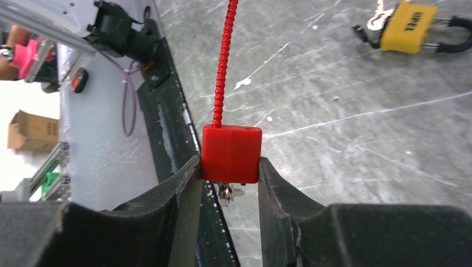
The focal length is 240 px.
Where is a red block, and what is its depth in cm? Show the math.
Position in the image: (231, 142)
Opposite edges: (202, 152), (260, 156)
Size in pixels = sqrt((260 - 202)^2 + (156 - 152)^2) = 58 px
Actual size: about 3.2 cm
Depth = focal length * actual size / size in pixels = 240 * 3.2 / 58 = 13.2 cm
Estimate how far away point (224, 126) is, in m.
0.142
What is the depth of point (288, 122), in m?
0.333
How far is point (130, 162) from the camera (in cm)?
54.1
